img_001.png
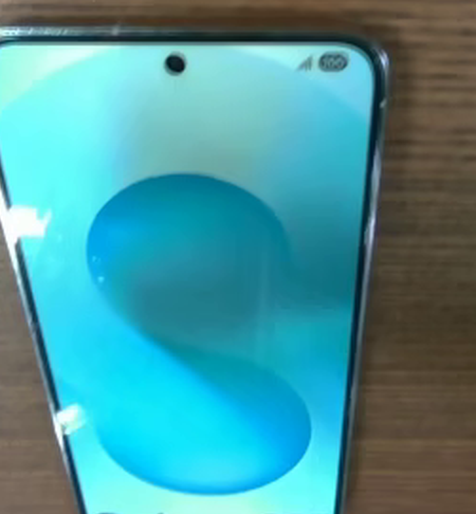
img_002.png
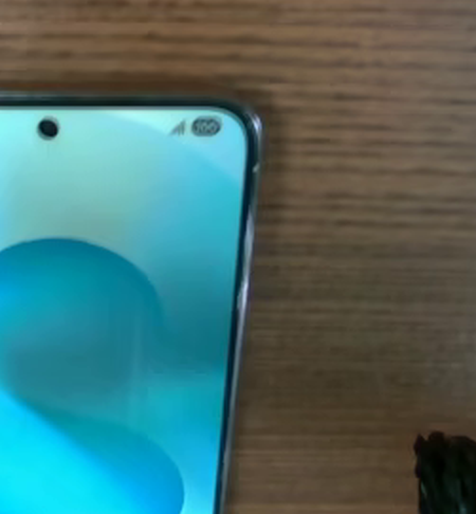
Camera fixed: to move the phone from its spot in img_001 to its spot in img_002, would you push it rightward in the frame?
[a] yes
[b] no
[b] no
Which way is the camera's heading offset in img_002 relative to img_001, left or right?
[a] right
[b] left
[a] right
